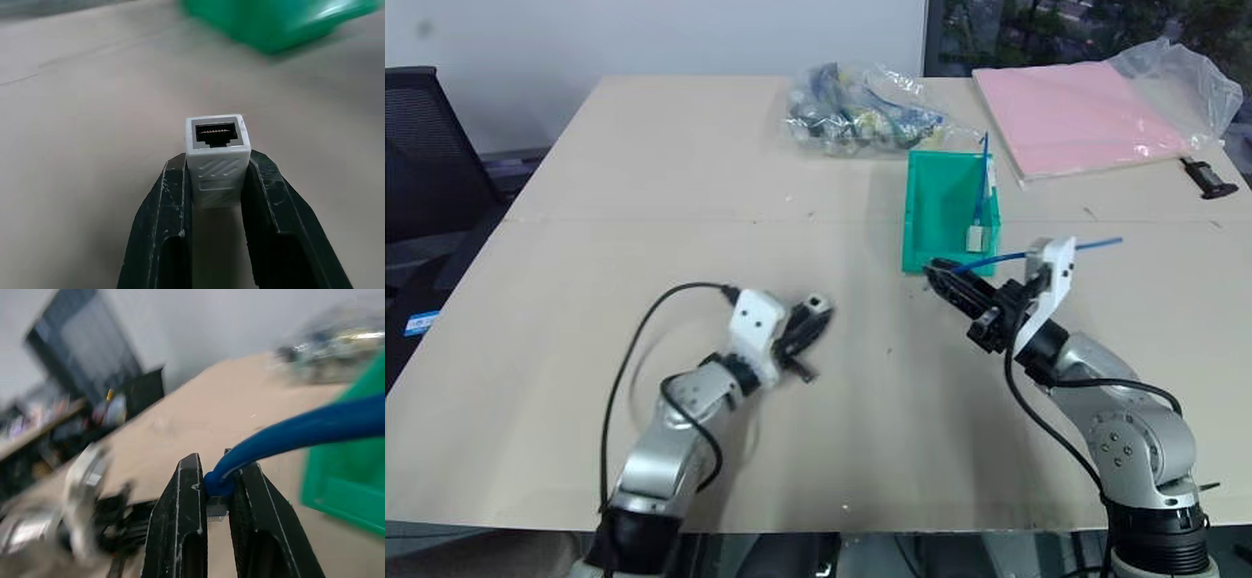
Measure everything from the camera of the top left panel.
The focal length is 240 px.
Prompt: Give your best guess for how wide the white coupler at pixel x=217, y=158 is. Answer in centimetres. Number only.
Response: 2.0

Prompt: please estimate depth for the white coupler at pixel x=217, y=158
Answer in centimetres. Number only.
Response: 7.6

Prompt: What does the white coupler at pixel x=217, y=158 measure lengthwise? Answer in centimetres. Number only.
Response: 3.4

